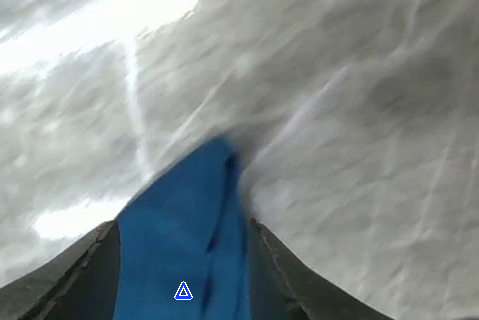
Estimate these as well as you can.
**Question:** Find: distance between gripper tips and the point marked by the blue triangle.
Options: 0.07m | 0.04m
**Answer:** 0.07m

